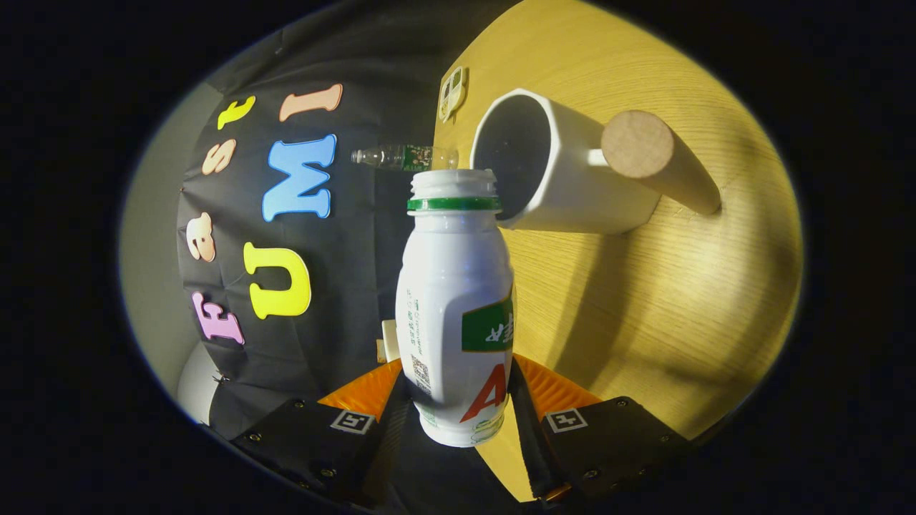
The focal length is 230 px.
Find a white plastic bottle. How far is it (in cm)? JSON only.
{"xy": [456, 315], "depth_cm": 8.3}
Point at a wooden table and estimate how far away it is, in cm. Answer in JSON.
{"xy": [645, 307], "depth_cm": 11.5}
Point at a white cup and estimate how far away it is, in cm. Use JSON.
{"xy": [554, 174], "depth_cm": 7.1}
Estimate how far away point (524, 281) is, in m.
0.245
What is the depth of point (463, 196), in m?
0.083
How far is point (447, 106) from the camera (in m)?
0.463
